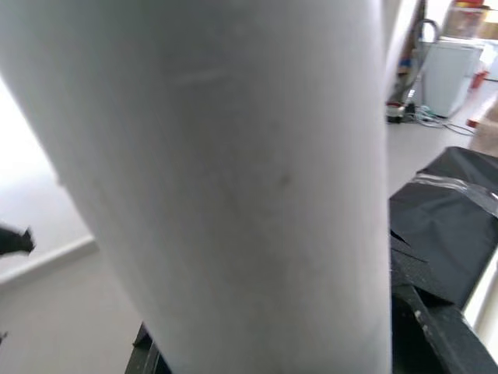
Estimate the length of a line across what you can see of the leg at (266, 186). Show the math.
Real size ≈ 5.9 cm
Endpoints: (65, 186), (386, 186)
Size in pixels = 386 - 65 = 321 px
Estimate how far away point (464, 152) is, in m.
0.646
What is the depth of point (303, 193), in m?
0.051
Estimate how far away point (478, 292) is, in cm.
28.0
